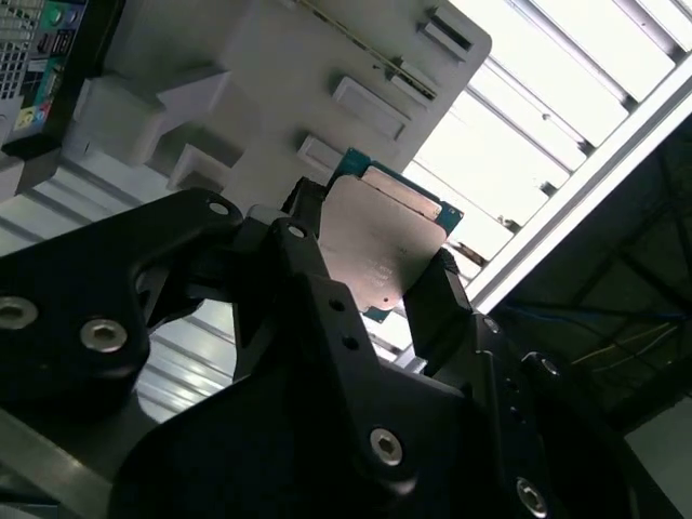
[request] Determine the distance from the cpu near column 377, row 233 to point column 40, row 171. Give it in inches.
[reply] Looks like 10.9 inches.
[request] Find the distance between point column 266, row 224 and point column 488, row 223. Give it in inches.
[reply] Around 10.7 inches, point to point.
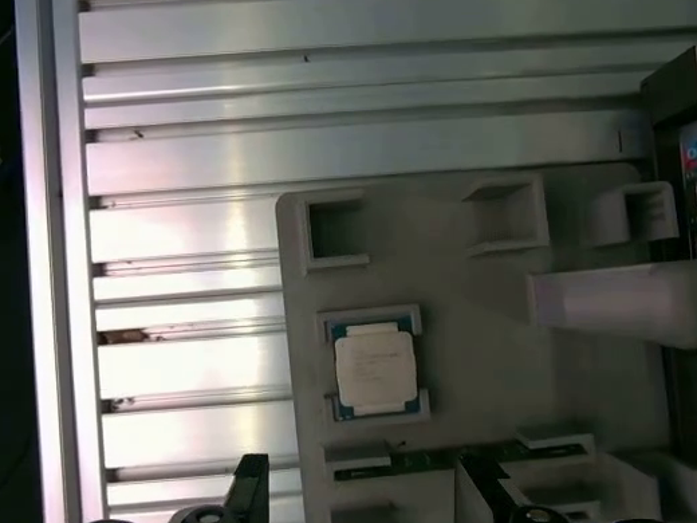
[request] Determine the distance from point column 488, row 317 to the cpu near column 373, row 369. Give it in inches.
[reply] Looks like 3.0 inches.
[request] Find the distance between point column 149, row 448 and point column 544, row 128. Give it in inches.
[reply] Around 11.8 inches, point to point.
